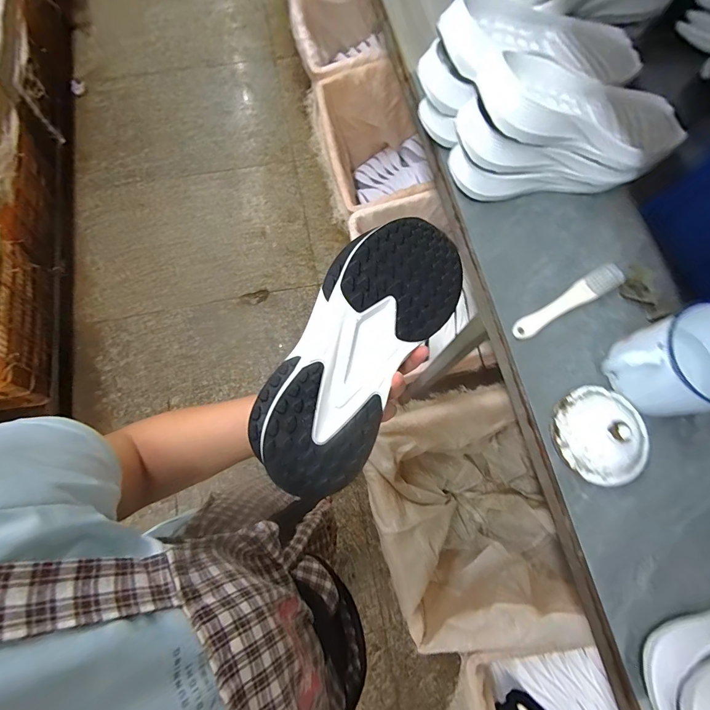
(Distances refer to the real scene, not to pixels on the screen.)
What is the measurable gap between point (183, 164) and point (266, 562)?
1.812 meters

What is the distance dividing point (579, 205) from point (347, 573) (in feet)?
3.946

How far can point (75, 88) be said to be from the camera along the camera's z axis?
170.6 centimetres

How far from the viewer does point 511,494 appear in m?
0.994

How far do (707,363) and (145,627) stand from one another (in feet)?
1.661

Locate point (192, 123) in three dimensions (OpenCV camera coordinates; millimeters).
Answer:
(-761, -1088, 1738)

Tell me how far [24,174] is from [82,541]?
1.559 metres

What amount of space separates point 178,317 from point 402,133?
108.5 cm

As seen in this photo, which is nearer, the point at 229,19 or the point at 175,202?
the point at 175,202

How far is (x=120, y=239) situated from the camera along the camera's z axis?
5.039 ft

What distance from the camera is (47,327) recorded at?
126.5 cm

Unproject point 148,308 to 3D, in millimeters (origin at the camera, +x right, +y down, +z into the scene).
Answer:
(-814, -183, 1460)

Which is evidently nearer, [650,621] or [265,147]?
[650,621]

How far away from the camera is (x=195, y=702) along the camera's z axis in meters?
0.185

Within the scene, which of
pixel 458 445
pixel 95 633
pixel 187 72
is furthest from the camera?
pixel 187 72

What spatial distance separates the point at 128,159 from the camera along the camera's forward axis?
1671 millimetres

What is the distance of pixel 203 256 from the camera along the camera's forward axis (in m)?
1.545

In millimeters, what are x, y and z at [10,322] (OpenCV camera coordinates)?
(-986, -94, 1058)

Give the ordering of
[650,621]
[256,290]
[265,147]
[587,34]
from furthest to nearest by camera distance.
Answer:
[265,147] > [256,290] > [587,34] > [650,621]

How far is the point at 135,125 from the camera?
66.67 inches

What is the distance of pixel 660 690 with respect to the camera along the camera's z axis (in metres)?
0.333

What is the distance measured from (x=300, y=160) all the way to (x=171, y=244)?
0.676 metres

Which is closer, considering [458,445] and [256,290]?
[458,445]
